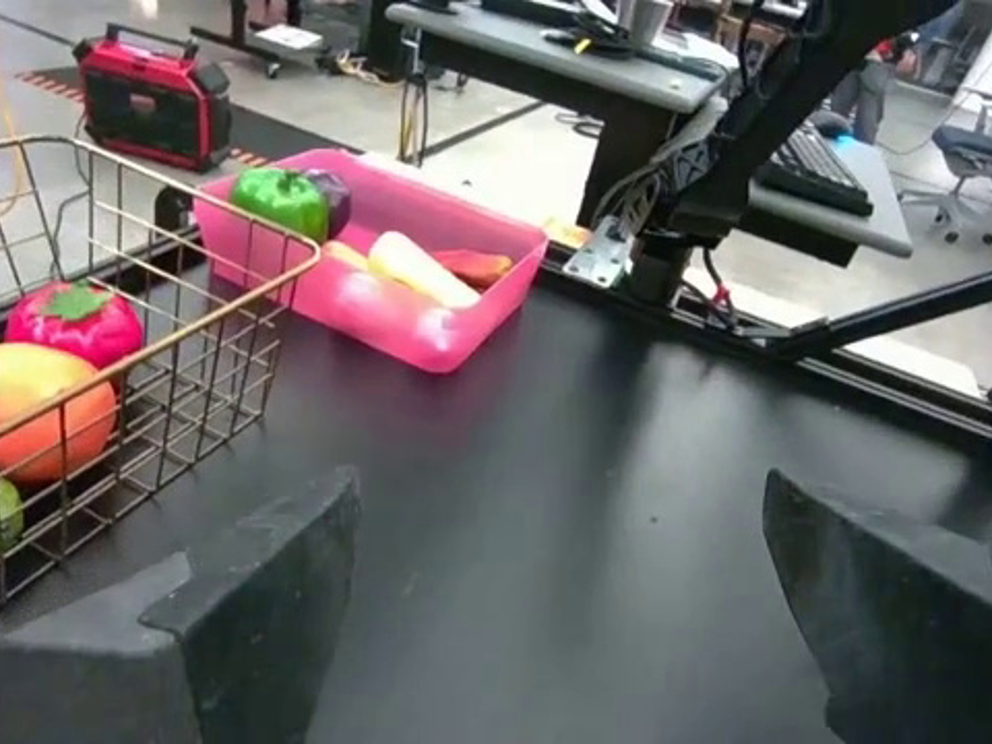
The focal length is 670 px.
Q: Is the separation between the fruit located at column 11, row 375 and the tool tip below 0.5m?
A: yes
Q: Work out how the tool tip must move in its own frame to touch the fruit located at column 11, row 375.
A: 0.255m left, then 0.055m down, then 0.210m forward
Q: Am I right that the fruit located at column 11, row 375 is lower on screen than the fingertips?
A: no
